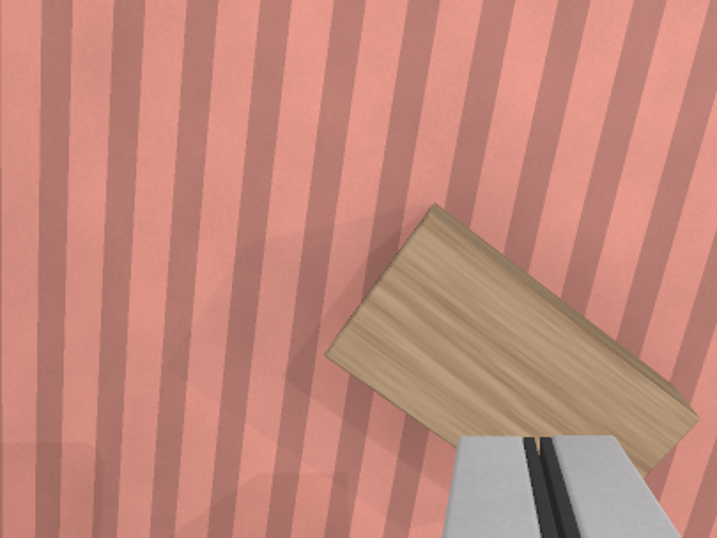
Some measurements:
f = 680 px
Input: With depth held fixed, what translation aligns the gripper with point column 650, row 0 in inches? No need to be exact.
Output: 1 inch to the right, 3 inches up
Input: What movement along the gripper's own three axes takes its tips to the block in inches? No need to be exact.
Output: 0 inches to the left, 0 inches up, 2 inches forward
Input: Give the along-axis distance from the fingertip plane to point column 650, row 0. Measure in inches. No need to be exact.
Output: 3 inches
